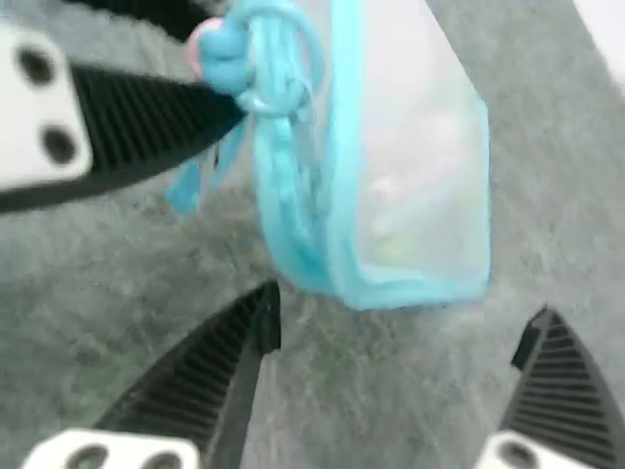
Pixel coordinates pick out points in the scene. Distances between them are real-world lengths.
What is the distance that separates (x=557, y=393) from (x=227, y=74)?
0.318 ft

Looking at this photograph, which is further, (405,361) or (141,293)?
(405,361)

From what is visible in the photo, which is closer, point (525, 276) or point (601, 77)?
point (525, 276)

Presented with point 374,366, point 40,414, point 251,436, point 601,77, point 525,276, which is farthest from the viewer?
point 601,77

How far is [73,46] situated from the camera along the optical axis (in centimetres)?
22.2

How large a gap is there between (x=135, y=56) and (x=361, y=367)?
204mm

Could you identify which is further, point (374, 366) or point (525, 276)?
point (525, 276)

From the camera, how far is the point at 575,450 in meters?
0.071

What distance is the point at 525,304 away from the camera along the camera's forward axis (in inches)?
11.48

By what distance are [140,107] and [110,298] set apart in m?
0.144

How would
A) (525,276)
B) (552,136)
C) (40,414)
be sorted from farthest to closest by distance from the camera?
(552,136) > (525,276) > (40,414)

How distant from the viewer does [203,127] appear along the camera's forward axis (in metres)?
0.101

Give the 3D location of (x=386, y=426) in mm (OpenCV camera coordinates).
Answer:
(34, 102, 235)

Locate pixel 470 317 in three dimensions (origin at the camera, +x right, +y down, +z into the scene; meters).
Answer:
(0.092, 0.051, 0.273)

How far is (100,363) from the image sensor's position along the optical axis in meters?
0.195

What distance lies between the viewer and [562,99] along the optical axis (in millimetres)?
353

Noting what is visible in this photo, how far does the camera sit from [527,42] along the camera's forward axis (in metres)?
0.353

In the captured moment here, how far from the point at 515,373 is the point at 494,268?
6.6cm

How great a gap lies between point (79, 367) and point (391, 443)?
0.157 meters

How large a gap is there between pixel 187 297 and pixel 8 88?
0.533 ft

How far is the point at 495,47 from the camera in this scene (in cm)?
33.8

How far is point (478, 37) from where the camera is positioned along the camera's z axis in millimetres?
332

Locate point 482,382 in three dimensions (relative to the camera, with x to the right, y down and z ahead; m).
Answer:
(0.096, 0.088, 0.265)
